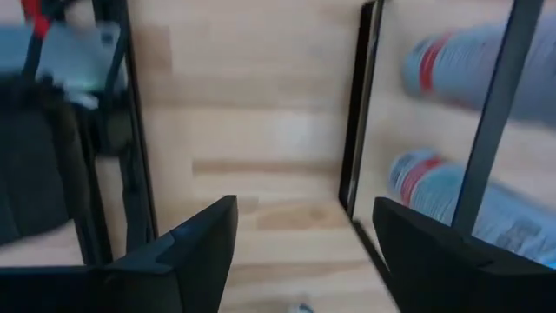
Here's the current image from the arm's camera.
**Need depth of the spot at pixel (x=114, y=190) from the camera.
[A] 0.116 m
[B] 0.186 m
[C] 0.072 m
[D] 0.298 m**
D

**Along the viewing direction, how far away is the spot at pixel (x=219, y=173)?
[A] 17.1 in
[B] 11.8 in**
B

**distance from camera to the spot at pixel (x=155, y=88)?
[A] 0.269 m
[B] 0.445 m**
A

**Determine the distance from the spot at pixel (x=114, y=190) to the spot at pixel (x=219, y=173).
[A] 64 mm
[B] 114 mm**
B

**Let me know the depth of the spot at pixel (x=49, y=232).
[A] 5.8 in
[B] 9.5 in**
A

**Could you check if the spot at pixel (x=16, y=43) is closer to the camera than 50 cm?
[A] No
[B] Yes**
B

